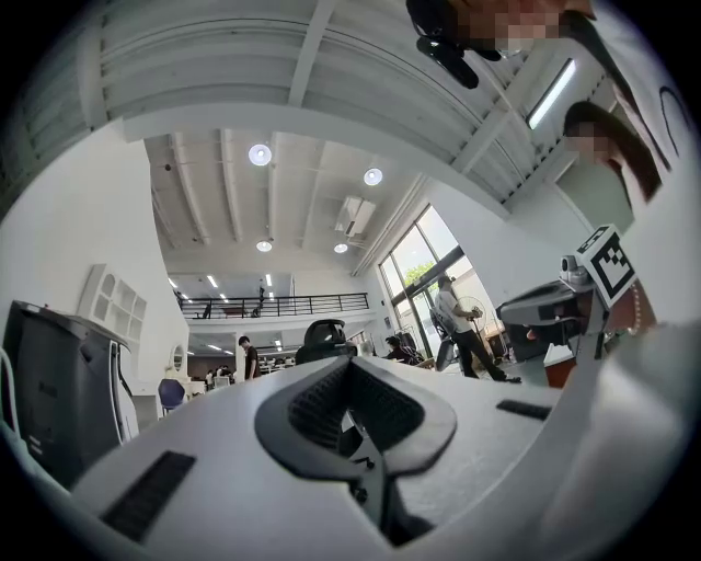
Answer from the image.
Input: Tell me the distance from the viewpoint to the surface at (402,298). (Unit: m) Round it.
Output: 5.98 m
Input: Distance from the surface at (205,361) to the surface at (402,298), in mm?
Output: 9090 mm
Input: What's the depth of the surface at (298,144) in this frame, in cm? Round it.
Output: 389 cm
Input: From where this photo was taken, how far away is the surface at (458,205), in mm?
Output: 3508 mm
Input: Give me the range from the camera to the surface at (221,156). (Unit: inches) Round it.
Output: 139 in
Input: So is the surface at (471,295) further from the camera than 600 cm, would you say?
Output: no
